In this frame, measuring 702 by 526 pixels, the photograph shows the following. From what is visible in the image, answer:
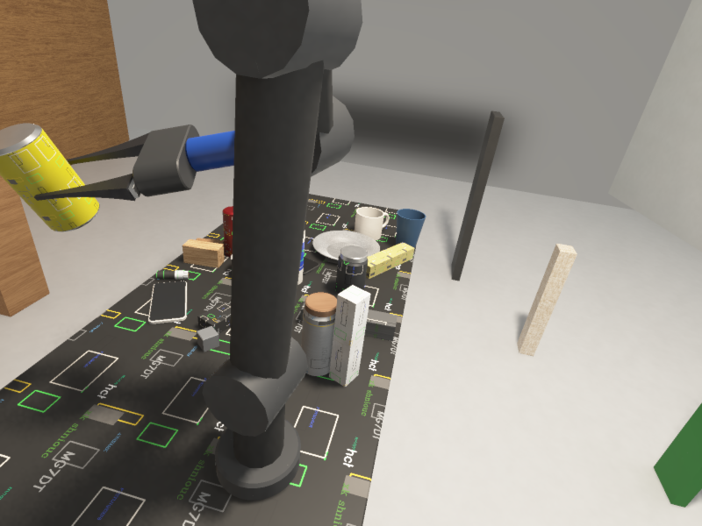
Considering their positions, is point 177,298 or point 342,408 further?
point 177,298

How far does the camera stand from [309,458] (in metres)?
0.605

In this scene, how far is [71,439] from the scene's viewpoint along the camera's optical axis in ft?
1.941

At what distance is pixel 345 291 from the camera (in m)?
0.672

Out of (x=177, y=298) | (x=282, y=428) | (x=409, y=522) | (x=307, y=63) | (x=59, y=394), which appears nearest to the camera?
(x=307, y=63)

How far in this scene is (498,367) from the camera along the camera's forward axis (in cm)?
217.8

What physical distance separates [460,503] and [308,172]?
1.567 meters

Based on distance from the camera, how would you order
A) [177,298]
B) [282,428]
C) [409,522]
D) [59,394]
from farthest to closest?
1. [409,522]
2. [177,298]
3. [59,394]
4. [282,428]

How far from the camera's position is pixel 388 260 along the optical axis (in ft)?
3.642

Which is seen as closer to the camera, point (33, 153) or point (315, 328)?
point (33, 153)

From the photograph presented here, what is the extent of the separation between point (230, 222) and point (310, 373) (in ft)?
1.613

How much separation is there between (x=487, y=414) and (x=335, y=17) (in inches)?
76.32

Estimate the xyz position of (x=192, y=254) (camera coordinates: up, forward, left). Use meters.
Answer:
(0.021, 1.035, 0.407)

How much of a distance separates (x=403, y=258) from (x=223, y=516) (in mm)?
794

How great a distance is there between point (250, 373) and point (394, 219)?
42.34 inches

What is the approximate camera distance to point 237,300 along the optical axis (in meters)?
0.419

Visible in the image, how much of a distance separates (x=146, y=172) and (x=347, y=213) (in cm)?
104.0

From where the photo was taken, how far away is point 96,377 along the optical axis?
0.696m

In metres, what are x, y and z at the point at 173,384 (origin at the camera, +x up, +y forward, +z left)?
(-0.211, 0.700, 0.309)

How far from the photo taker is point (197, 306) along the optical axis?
898 millimetres

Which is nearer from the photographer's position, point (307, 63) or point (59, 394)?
point (307, 63)

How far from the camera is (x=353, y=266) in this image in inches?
36.99

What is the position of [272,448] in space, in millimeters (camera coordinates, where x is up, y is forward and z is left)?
(-248, 538, 105)
